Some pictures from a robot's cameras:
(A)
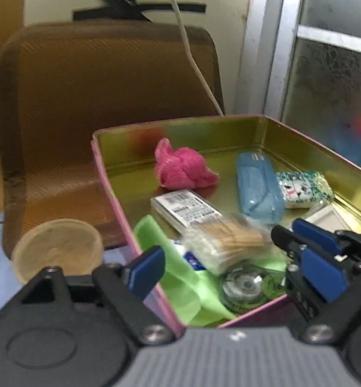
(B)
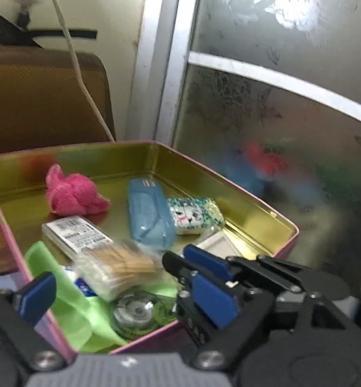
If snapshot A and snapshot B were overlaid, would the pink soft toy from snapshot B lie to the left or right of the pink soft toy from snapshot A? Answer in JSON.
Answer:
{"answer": "left"}
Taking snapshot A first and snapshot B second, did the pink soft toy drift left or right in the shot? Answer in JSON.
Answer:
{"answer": "left"}
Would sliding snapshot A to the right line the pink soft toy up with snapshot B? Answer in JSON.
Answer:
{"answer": "no"}
